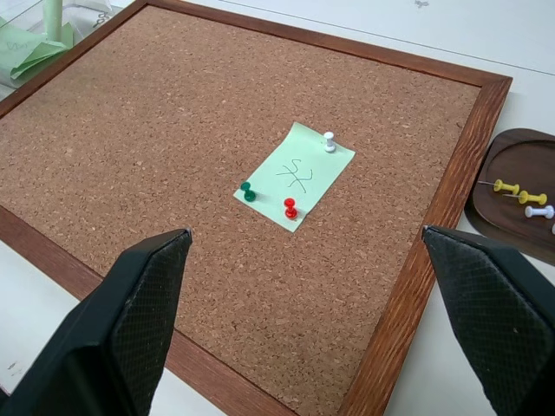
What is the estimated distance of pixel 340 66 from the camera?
29.0 centimetres

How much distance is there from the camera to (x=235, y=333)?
18.3cm

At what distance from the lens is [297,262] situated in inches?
7.90

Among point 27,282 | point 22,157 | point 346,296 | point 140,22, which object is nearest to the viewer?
point 346,296

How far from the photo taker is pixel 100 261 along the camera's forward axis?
21.6cm

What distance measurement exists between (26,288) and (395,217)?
23.7cm

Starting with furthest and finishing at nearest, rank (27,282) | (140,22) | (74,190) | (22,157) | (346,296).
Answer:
(140,22) > (22,157) > (74,190) > (27,282) > (346,296)

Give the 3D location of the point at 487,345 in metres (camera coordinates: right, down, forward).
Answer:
(0.047, 0.030, 0.073)

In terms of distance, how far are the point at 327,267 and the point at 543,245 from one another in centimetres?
12.3

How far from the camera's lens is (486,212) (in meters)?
0.205

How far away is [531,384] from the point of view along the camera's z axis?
2.42 inches

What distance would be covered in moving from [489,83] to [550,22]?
12.8cm

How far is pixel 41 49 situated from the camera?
0.346 m

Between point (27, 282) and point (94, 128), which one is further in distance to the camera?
point (94, 128)

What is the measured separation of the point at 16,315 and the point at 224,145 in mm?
172

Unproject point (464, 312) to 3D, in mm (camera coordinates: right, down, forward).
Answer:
(47, 25, 82)

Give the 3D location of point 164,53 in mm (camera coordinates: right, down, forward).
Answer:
(-104, -151, 329)

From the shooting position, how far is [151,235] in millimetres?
221

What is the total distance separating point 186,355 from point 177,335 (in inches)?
0.47

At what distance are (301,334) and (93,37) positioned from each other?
1.201 feet

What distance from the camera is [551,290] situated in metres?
0.064

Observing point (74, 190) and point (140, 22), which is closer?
point (74, 190)
